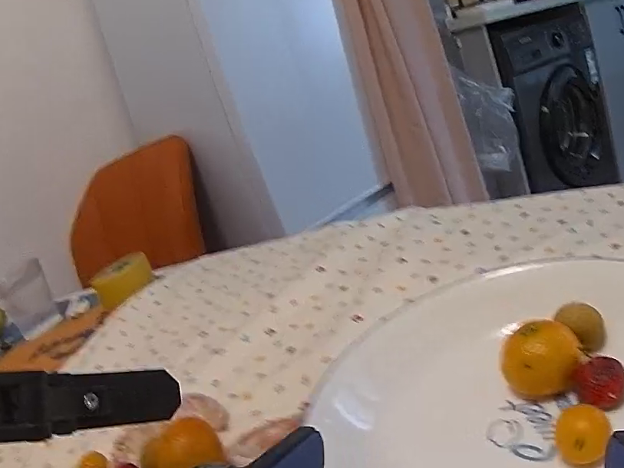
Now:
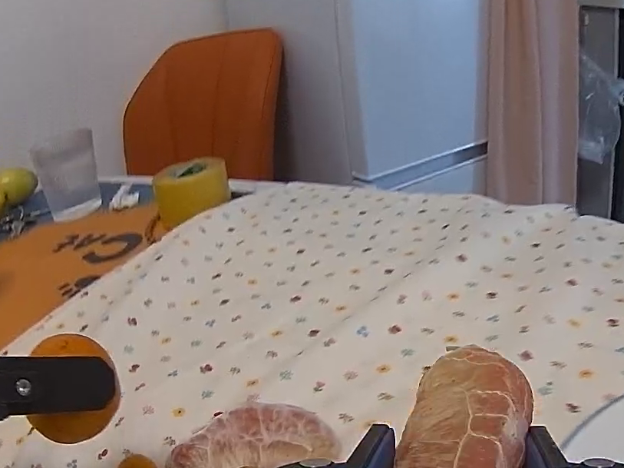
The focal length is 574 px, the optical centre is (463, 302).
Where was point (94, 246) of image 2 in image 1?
[59, 347]
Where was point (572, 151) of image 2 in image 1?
[472, 167]
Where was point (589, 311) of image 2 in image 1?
[416, 277]
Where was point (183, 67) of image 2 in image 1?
[110, 189]
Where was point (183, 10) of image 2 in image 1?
[97, 138]
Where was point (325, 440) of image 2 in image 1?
[212, 409]
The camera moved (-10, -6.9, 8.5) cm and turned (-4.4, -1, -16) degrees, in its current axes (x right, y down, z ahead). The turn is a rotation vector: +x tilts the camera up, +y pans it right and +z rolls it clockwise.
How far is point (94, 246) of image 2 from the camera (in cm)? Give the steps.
In image 1: (59, 347)
Lens distortion: too large to triangulate
Depth by eye ≈ 50.4 cm
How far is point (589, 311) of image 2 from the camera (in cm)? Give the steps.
In image 1: (416, 277)
Lens distortion: small
With the camera's turn undone = (416, 277) rotated by (4.4, 1, 16) degrees = (441, 223)
Disparity in x = 441 - 589 = -148 px
Pixels from centre = 441 - 463 = -22 px
Depth = (focal length · move right - pixels from centre · move ahead) / disparity = (574 · (-10) - (-22) · 8.5) / (-148) = (-5740 - (-187)) / (-148) = -5553 / (-148) = 37.5 cm
